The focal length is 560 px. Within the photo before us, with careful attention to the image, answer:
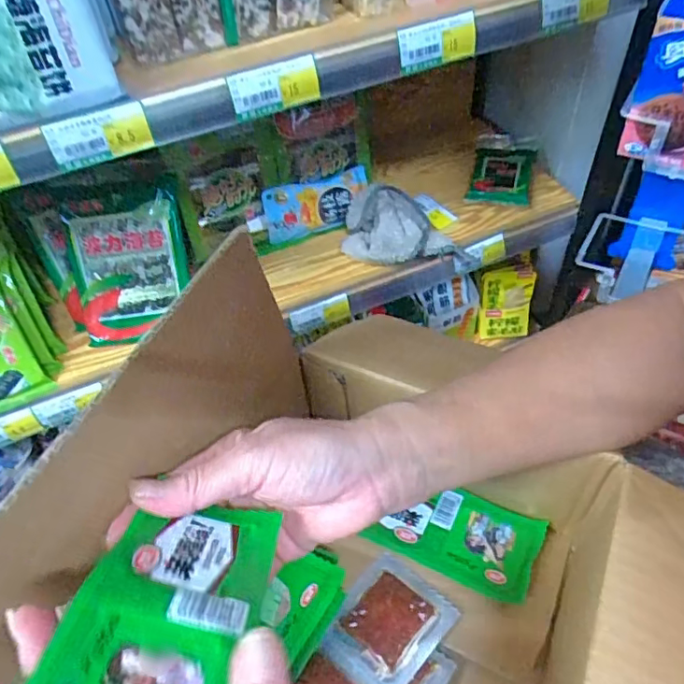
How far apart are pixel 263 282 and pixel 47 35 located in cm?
26.6

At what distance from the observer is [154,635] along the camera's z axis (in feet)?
0.680

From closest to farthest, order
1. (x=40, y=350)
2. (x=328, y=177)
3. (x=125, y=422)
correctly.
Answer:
(x=125, y=422) → (x=40, y=350) → (x=328, y=177)

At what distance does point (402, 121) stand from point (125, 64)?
1.287 feet

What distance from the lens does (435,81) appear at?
694mm

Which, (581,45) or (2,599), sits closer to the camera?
(2,599)

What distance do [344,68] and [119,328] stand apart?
399 mm

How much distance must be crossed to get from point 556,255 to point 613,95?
0.233 metres

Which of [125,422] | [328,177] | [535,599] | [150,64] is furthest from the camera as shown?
[328,177]

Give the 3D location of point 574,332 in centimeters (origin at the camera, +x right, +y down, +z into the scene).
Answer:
(13.2, -0.6, 32.1)

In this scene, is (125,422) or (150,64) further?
(150,64)

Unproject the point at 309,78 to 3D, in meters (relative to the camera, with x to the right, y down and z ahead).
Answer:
(-0.028, -0.230, 0.492)

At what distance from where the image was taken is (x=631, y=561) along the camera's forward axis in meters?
0.289

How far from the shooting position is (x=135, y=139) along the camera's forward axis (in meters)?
0.474

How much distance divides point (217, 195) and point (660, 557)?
611 millimetres

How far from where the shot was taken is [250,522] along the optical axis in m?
0.281

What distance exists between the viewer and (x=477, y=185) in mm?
794

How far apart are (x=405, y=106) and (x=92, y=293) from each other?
0.465 m

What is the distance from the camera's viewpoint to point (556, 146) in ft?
2.529

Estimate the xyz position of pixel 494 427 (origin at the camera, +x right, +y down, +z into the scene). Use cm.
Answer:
(8.0, 4.5, 29.5)

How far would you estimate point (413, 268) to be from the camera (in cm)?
72.7

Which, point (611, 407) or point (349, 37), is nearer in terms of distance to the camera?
point (611, 407)

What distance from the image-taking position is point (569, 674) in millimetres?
342
